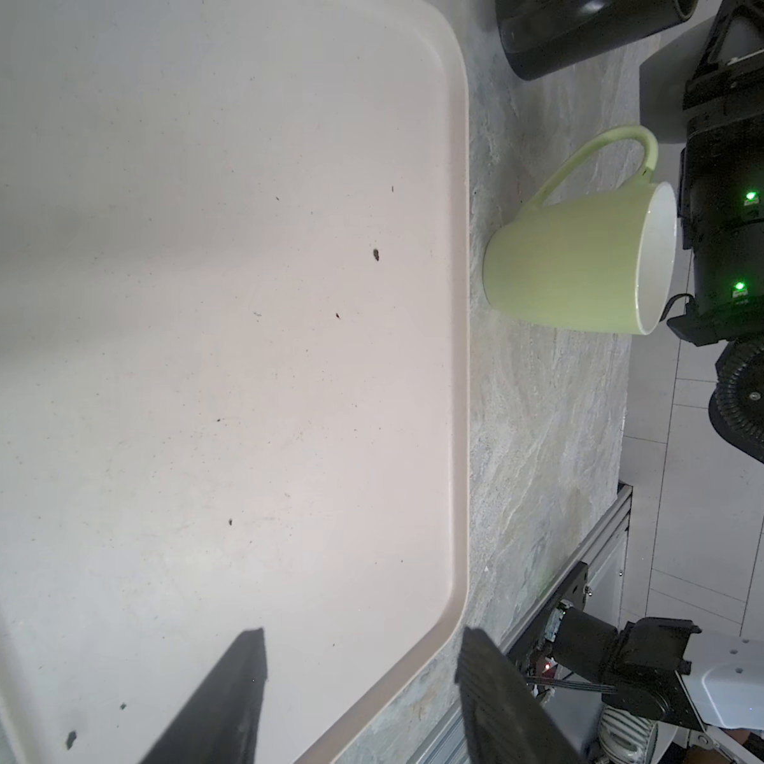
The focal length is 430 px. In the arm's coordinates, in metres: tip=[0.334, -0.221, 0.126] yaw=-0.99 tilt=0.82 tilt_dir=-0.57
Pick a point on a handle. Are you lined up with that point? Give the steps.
Handle: pixel (572, 163)
Going straight down, the gripper lands at: (162, 506)
Gap right in the image ≈ 0.257 m
Gap up in the image ≈ 0.170 m
Image right, in the arm's axes = (cos(yaw), sin(yaw)) = (cos(-0.99), sin(-0.99)) = (0.549, -0.836)
Image up, in the arm's axes = (-sin(yaw), cos(yaw)) = (0.836, 0.549)
Move = gap right × image right + gap up × image up = 0.257 × (0.549, -0.836) + 0.170 × (0.836, 0.549) = (0.283, -0.122) m
New position = tip + move = (0.334, -0.221) + (0.283, -0.122) = (0.617, -0.343) m
Length of the move = √(0.283² + (-0.122)²) = 0.308 m
Lined up (within 0.02 m)? 0.308 ≥ 0.02, so no
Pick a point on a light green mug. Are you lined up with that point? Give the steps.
Light green mug: pixel (577, 268)
Going straight down, the gripper lands at: (162, 506)
Gap right in the image ≈ 0.224 m
Gap up in the image ≈ 0.101 m
Image right, in the arm's axes = (cos(yaw), sin(yaw)) = (cos(-0.99), sin(-0.99)) = (0.549, -0.836)
Image up, in the arm's axes = (-sin(yaw), cos(yaw)) = (0.836, 0.549)
Move = gap right × image right + gap up × image up = 0.224 × (0.549, -0.836) + 0.101 × (0.836, 0.549) = (0.207, -0.132) m
New position = tip + move = (0.334, -0.221) + (0.207, -0.132) = (0.541, -0.353) m
Length of the move = √(0.207² + (-0.132)²) = 0.246 m
Lined up (within 0.02 m)? 0.246 ≥ 0.02, so no
